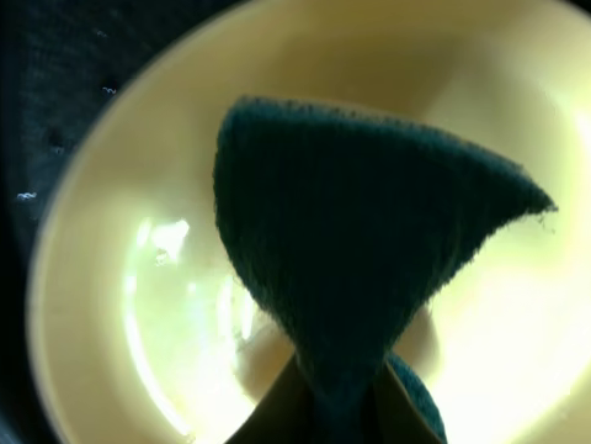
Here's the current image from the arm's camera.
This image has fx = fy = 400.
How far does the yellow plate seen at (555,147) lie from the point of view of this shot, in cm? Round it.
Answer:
11 centimetres, roughly.
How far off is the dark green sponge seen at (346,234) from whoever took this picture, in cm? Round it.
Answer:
Looks like 7 centimetres.
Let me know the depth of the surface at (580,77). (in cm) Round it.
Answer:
Roughly 10 centimetres from the viewpoint.
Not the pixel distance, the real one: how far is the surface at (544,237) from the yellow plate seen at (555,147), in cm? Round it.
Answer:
It's about 3 centimetres.
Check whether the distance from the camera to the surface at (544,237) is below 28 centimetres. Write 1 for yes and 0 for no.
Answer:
1
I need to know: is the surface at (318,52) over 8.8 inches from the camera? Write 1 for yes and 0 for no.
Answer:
0
